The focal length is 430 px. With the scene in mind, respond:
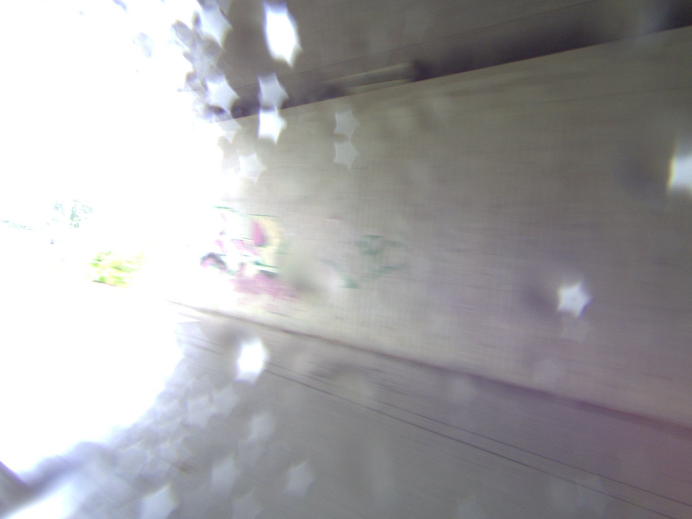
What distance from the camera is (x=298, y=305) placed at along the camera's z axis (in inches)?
300

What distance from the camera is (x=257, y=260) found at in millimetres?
8290

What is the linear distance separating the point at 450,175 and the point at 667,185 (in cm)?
262

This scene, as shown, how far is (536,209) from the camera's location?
5.43 metres

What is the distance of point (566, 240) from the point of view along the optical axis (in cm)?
521

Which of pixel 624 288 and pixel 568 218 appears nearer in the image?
pixel 624 288

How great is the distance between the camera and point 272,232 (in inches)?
317

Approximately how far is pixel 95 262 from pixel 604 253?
534 inches

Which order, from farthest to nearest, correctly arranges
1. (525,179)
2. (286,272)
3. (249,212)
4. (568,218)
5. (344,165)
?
(249,212) → (286,272) → (344,165) → (525,179) → (568,218)

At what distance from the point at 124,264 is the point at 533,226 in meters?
11.4

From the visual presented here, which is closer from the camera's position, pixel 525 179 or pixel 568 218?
pixel 568 218

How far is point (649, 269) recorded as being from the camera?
15.4ft

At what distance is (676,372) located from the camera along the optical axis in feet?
14.7

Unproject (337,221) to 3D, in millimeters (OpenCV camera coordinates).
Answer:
(-146, -611, 7207)

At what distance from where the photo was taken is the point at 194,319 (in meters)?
7.83

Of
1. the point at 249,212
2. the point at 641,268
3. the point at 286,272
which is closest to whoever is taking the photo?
the point at 641,268

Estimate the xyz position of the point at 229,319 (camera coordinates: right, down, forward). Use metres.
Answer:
(-2.17, 1.09, 8.11)

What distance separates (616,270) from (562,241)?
0.69 metres

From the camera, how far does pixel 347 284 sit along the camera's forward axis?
7.03m

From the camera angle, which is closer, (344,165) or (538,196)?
(538,196)

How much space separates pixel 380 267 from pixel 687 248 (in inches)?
154

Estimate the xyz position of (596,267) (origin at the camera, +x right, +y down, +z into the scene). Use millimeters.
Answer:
(3030, 89, 4999)

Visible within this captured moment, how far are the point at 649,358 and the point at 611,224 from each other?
1.54 metres
